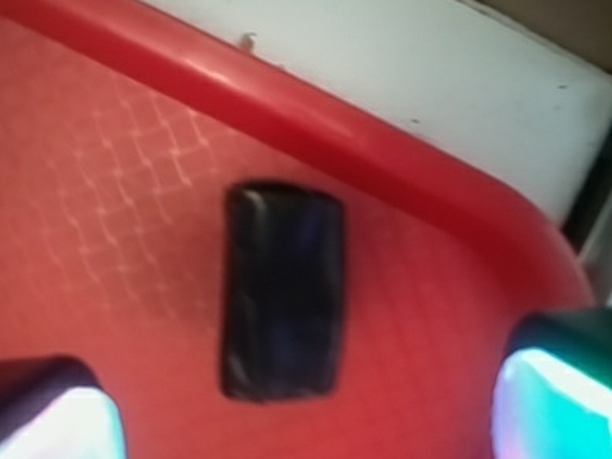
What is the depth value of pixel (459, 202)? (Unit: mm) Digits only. 136
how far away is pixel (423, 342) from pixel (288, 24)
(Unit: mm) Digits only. 106
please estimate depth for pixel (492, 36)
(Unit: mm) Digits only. 154
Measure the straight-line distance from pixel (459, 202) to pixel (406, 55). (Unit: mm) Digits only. 50
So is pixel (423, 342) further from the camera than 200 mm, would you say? No
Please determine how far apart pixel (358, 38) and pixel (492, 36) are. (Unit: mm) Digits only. 42
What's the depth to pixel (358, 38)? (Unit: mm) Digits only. 153
